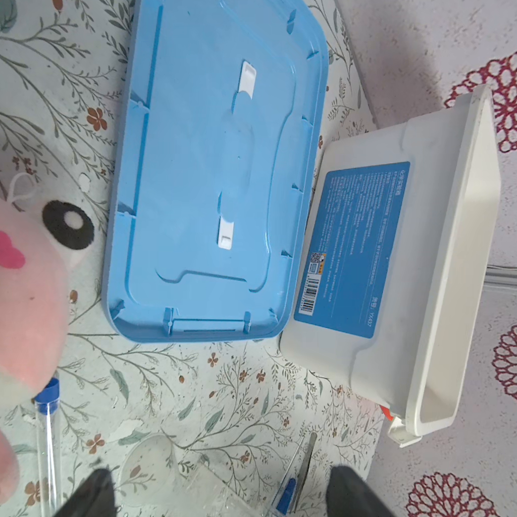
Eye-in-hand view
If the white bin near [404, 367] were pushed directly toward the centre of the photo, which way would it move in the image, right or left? Left
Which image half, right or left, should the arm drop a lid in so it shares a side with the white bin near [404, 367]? Right
